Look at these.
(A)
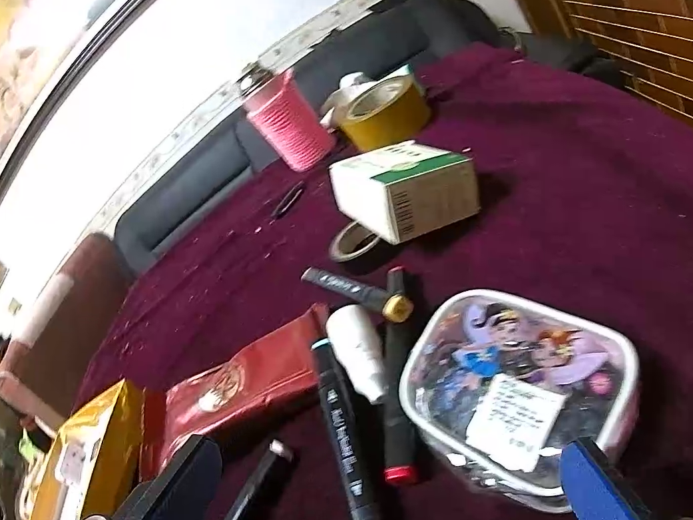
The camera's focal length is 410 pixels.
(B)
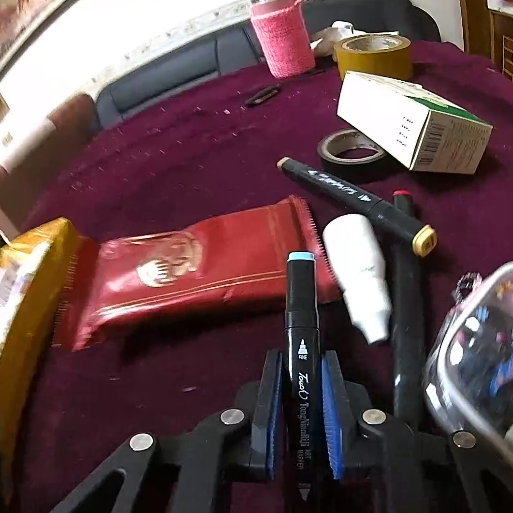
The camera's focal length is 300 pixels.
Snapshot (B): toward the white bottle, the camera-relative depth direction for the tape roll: closer
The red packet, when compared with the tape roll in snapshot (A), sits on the left.
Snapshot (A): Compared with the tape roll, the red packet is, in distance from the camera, closer.
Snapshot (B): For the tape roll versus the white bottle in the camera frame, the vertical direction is up.
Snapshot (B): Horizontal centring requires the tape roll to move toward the left.
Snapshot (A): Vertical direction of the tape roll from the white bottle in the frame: up
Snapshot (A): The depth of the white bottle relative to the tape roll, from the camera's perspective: closer.
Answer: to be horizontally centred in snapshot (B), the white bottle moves left.
